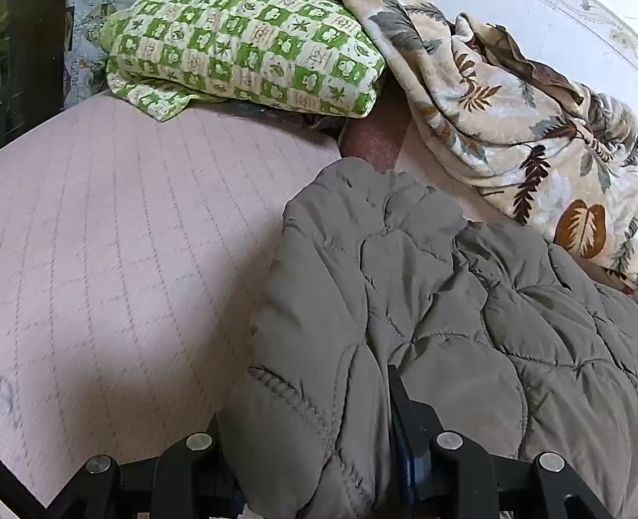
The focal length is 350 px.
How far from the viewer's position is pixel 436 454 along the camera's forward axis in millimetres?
70

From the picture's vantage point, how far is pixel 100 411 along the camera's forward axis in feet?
0.589

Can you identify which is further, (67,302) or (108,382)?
(67,302)

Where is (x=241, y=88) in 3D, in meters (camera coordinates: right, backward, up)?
(-0.121, -0.493, 0.270)

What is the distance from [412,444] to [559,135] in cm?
66.2

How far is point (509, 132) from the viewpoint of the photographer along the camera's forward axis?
49.9 centimetres

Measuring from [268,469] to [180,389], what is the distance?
0.162 m

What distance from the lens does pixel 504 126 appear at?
50.2cm

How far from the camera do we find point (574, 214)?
0.514 metres

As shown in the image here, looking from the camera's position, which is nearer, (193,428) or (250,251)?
(193,428)

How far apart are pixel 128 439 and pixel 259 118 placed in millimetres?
533

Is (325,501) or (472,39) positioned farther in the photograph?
(472,39)

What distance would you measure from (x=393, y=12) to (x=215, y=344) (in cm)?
52.1

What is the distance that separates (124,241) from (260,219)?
0.491 ft

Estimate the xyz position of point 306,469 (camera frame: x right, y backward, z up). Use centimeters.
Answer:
(-0.4, -8.0, -5.5)

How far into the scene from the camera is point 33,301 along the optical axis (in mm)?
219

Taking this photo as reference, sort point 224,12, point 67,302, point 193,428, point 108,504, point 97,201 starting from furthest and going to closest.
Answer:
point 224,12, point 97,201, point 67,302, point 193,428, point 108,504

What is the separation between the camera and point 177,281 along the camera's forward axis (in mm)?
284

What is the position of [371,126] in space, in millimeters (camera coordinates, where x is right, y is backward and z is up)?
(89, -565, 230)

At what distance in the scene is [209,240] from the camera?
1.093ft

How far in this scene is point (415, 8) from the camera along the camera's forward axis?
53.8 cm

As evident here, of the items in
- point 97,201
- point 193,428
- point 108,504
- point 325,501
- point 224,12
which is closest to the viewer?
point 108,504

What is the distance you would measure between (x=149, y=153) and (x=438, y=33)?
0.529 metres
